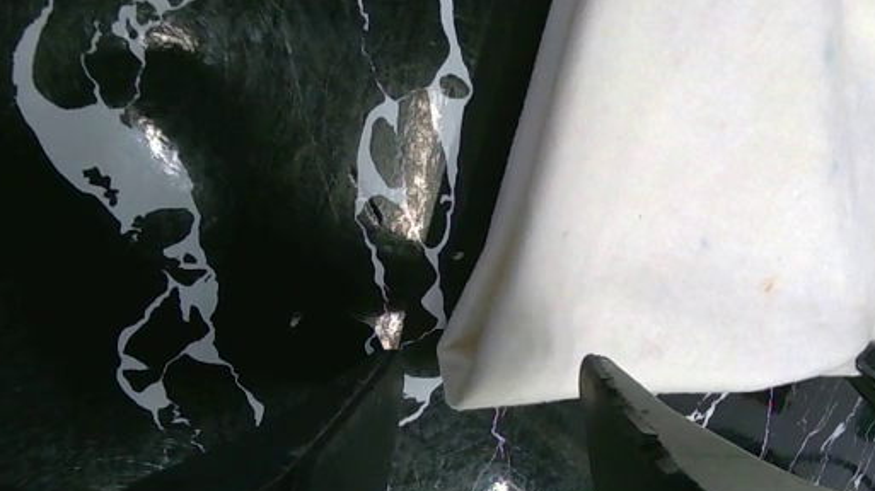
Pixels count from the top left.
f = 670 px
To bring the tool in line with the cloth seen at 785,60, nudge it right.
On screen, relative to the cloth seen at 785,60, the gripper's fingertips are lower.
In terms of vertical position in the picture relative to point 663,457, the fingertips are further up.
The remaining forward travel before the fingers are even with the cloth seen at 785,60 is 78 mm.
